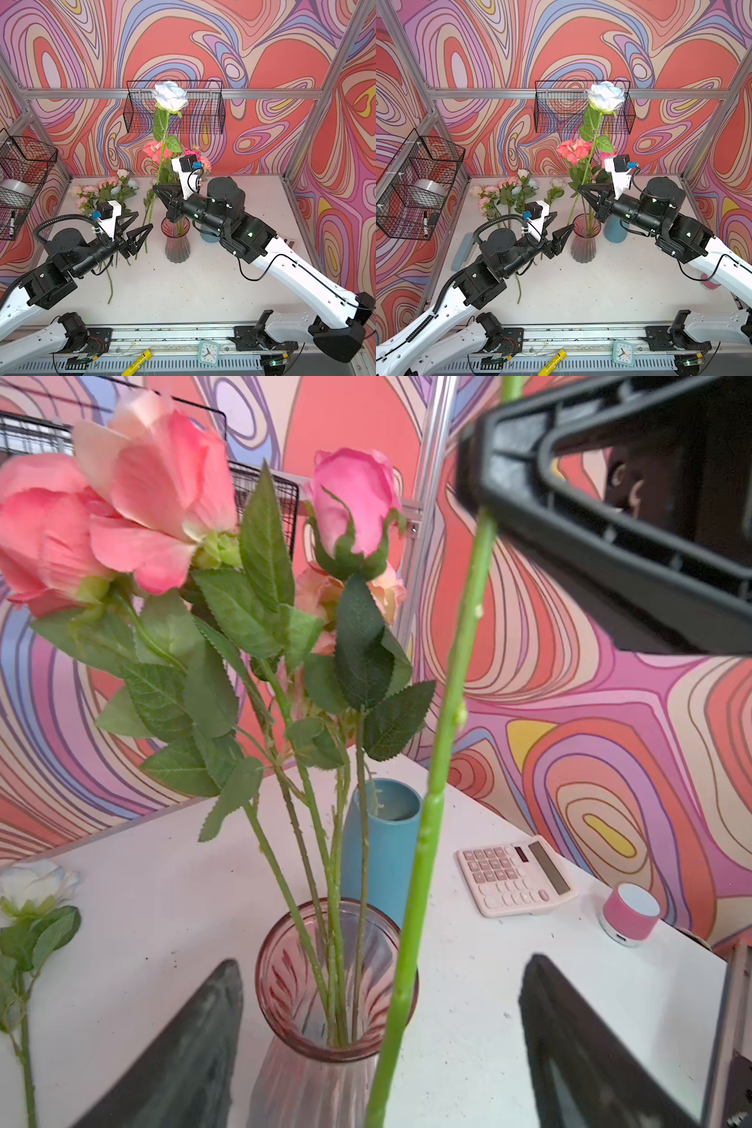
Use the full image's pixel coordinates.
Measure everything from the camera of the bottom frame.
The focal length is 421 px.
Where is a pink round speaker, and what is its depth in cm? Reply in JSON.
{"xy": [629, 913], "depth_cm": 56.6}
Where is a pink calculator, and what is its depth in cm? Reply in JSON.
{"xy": [517, 873], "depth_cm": 63.5}
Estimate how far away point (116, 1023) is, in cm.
40.3
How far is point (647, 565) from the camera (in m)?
0.092
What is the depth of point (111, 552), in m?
0.188
